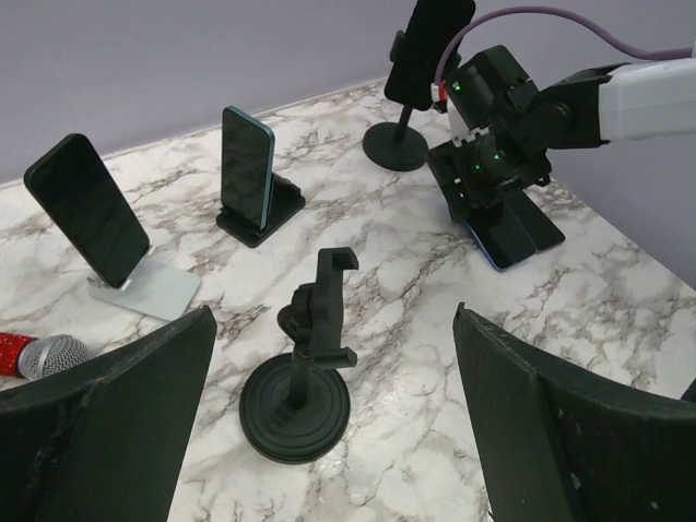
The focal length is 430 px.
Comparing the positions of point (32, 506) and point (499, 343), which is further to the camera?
point (499, 343)

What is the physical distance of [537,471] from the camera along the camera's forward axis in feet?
0.27

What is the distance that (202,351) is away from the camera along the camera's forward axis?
138 millimetres

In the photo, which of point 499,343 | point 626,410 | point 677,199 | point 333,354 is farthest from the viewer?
point 677,199

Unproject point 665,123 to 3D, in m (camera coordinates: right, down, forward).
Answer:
(0.250, -0.108, 0.332)

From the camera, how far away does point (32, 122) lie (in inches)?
20.93

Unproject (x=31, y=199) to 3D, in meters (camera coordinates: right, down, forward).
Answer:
(-0.405, -0.079, 0.546)

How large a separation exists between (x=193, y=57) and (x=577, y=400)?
666 mm

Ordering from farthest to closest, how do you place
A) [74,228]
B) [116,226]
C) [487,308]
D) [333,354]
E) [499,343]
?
[487,308]
[116,226]
[74,228]
[333,354]
[499,343]

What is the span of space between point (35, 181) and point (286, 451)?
1.042 feet

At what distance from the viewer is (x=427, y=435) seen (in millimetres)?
445

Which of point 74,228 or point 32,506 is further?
point 74,228

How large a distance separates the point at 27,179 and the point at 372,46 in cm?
64.7

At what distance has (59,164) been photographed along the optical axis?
35.9 centimetres

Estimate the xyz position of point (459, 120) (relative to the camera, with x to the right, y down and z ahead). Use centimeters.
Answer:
(13.9, -17.5, 53.3)

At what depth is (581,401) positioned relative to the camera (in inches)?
2.74

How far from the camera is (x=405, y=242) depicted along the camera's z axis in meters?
0.60

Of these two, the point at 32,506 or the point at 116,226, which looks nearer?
the point at 32,506

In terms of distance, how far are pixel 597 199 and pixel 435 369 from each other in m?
0.47

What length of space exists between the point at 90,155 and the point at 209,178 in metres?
0.23

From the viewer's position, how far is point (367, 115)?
0.77 metres

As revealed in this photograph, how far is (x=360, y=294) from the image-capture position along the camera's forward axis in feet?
1.77

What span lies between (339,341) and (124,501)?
0.632ft
